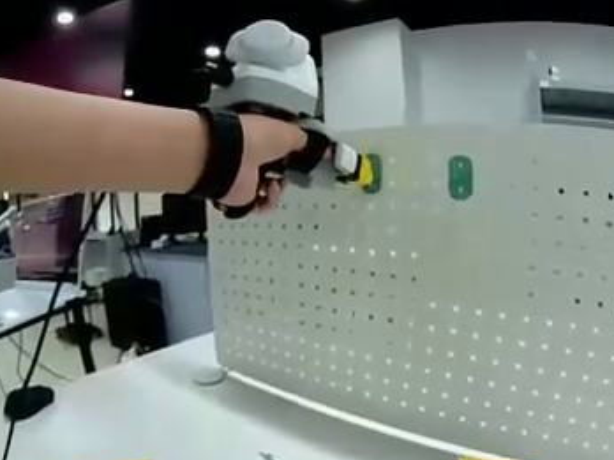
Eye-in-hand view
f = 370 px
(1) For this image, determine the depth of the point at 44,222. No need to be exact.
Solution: 80cm
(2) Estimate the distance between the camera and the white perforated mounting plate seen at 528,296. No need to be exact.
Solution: 32cm
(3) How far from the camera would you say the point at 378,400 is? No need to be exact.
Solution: 43cm
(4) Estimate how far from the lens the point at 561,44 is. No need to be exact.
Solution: 208cm
